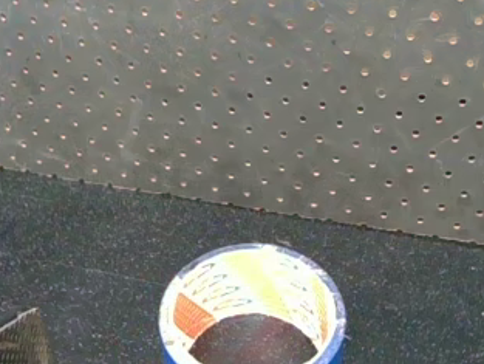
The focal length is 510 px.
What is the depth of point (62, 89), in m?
0.392
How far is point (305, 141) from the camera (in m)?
0.361
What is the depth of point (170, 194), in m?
0.408
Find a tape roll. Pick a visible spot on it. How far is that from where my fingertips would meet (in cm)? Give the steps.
Where the fingertips would meet: at (286, 314), depth ≈ 9.9 cm
Tape roll: at (251, 279), depth ≈ 28.9 cm
Ahead = object depth - fingertip depth = 28.9 - 9.9 = 19.0 cm
Right of the fingertips ≈ -1.9 cm
Down from the fingertips ≈ 3.9 cm
Distance = √(ahead² + right² + down²) = √(19.0² + (-1.9)² + 3.9²) = 19.5 cm
